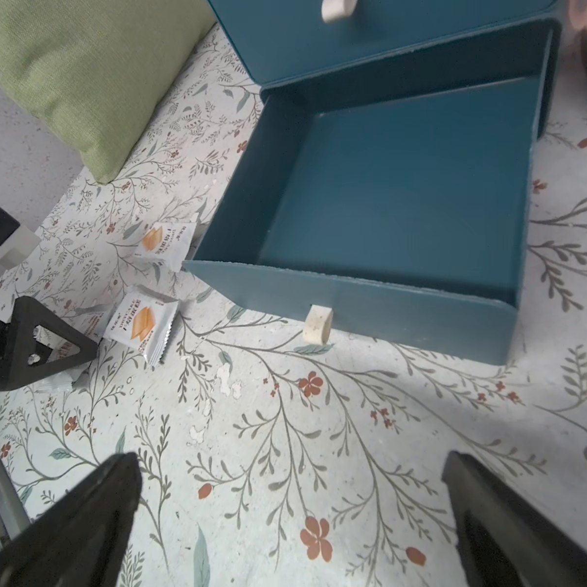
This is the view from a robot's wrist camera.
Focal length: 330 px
| fingers to the white packet at <140, 325> forward along the approach axis (centimetres) | 18.6 |
| the white packet at <140, 325> left-right relation to gripper | left |
